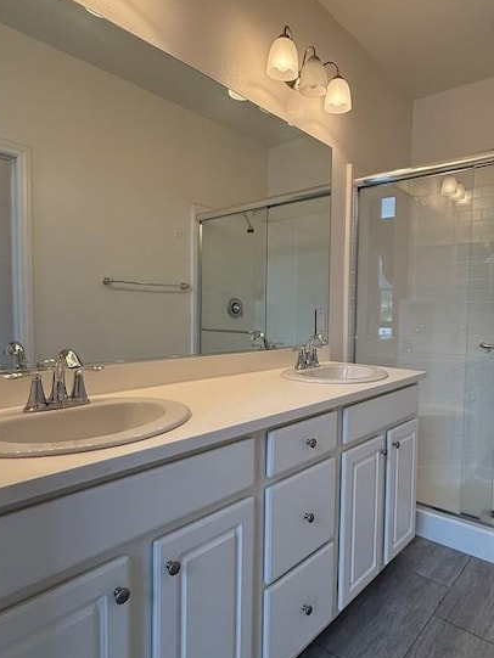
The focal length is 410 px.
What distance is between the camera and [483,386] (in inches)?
86.3

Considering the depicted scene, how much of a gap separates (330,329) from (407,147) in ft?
4.42

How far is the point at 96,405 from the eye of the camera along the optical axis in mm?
1065

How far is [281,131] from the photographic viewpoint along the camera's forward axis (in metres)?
1.71

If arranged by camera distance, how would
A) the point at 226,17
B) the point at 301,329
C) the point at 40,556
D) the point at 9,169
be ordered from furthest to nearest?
the point at 301,329
the point at 226,17
the point at 9,169
the point at 40,556

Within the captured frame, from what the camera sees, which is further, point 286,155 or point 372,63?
point 372,63

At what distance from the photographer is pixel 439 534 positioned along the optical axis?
6.03 feet

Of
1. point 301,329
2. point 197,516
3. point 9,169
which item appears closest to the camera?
point 197,516

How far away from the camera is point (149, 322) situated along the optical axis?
1.35m

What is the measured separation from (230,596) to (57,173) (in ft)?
3.76

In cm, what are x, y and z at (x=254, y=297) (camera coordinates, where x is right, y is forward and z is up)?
(5, 169, 13)

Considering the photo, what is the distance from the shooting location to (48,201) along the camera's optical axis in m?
1.16

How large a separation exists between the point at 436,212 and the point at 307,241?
1.01 m

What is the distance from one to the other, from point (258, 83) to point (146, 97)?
0.50 meters

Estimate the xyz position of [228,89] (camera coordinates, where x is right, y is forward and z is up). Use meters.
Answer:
(-0.05, 1.51, 0.86)

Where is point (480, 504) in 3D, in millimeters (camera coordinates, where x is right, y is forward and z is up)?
(1212, 1952, -907)

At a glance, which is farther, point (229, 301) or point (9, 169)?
point (229, 301)

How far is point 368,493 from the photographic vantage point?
136 cm

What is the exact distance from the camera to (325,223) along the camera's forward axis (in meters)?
1.94

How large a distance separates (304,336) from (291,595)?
1.08m

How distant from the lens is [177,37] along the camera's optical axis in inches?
53.7

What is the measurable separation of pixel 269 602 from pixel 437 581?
972 millimetres

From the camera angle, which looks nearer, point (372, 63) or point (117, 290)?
point (117, 290)
